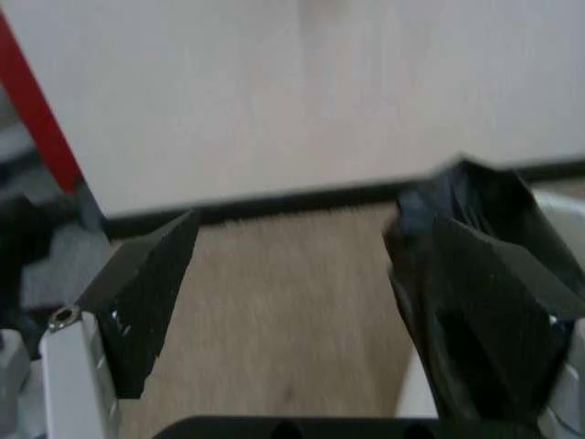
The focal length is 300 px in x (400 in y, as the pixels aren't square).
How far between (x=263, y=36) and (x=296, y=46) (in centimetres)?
5.7

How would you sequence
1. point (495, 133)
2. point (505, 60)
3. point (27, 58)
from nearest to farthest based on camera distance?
point (27, 58) < point (505, 60) < point (495, 133)

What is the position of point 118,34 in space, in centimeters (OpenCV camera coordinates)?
(-26.5, -21.9, 45.3)

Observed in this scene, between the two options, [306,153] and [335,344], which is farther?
[306,153]

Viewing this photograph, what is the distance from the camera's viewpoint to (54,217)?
65.4 cm

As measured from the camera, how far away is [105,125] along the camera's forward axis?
533mm

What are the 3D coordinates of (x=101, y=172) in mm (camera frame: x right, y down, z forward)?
(-376, -76, 585)

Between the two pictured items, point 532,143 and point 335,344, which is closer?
point 335,344

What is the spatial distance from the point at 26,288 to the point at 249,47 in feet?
1.815

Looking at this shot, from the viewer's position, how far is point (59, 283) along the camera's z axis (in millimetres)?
573

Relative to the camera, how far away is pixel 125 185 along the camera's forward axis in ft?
2.001

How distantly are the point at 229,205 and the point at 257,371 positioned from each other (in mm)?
303

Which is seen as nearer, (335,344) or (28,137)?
(335,344)

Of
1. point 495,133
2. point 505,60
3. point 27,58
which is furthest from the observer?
point 495,133

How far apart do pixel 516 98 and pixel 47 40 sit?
861 millimetres

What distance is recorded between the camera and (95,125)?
1.739 ft

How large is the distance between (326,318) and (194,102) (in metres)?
0.375

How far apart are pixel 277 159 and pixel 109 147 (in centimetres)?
32.4

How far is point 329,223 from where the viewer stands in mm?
653

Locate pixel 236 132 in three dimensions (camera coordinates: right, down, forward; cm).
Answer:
(-10.5, -13.4, 57.8)

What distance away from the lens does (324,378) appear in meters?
0.466

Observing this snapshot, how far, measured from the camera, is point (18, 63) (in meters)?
0.572

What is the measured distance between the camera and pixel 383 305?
54.0 centimetres
